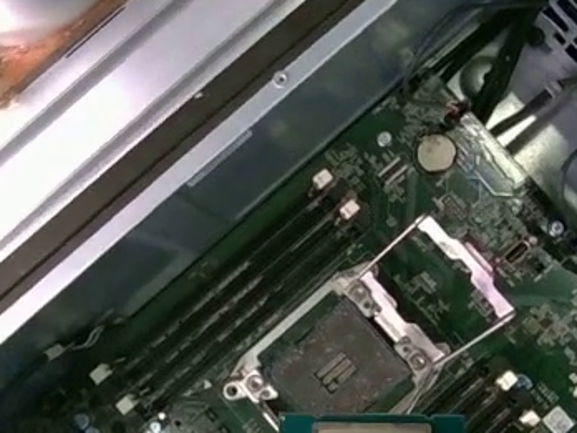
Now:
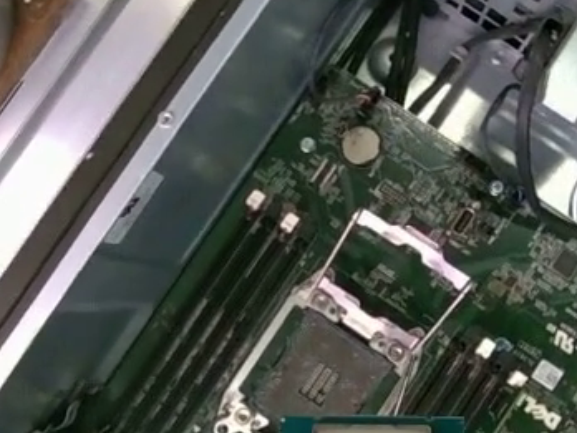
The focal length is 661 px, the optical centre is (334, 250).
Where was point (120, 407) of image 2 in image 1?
[139, 343]
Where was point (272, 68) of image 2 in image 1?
[378, 57]
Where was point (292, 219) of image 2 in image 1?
[352, 207]
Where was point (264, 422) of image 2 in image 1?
[273, 394]
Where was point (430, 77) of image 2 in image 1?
[518, 104]
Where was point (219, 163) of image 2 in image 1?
[296, 135]
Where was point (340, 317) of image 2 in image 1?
[373, 314]
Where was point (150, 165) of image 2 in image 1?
[254, 119]
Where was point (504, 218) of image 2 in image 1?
[556, 259]
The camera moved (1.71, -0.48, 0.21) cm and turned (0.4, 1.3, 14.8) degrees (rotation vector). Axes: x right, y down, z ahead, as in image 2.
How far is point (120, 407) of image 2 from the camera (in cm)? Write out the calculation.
Match in image 1: (139, 343)
Lens distortion: small
Without the rotation = (139, 343) rotated by (-0.4, -1.3, -14.8) degrees = (154, 397)
Shift in x = 154 - 120 = 34 px
Pixels from centre = 154 - 334 = -180 px
Depth = (focal length * move right - pixels from centre * move ahead) / shift = (661 * 1.71 - (-180) * 0.21) / 34 = (1130.31 - (-37.8)) / 34 = 1168.11 / 34 = 34.4 cm
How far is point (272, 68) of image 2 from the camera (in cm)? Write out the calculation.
Match in image 1: (378, 57)
Lens distortion: small
Without the rotation = (378, 57) rotated by (-0.4, -1.3, -14.8) degrees = (313, 59)
Shift in x = 313 - 272 = 41 px
Pixels from centre = 313 - 334 = -21 px
Depth = (focal length * move right - pixels from centre * move ahead) / shift = (661 * 1.71 - (-21) * 0.21) / 41 = (1130.31 - (-4.41)) / 41 = 1134.72 / 41 = 27.7 cm
